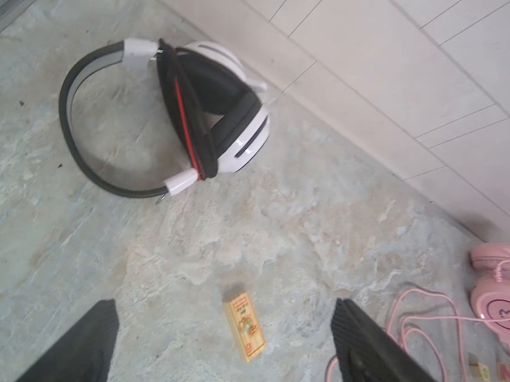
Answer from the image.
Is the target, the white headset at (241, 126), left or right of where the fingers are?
Horizontally, the white headset at (241, 126) is offset from the gripper to the right.
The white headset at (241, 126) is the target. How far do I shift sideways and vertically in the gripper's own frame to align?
To line the gripper up with the white headset at (241, 126) in its own frame, it should move 0.021 m to the right and 0.028 m down.
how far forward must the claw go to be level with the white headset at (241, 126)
The forward offset of the white headset at (241, 126) from the gripper's fingertips along the gripper's pointing direction is 0.220 m.
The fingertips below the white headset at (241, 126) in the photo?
Yes.
